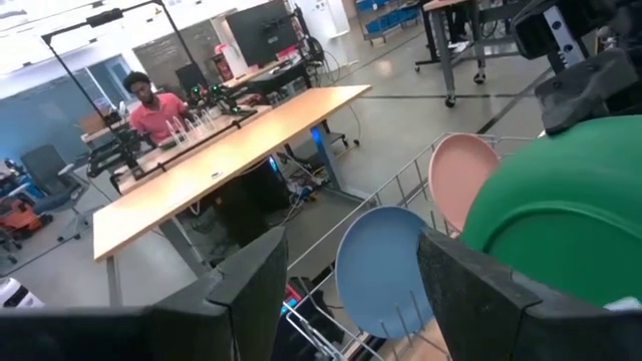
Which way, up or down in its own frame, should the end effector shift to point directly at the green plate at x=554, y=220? Move the gripper down.
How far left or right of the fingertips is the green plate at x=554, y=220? Should be 11.4 cm right.
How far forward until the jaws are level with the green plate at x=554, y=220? 6.1 cm ahead.
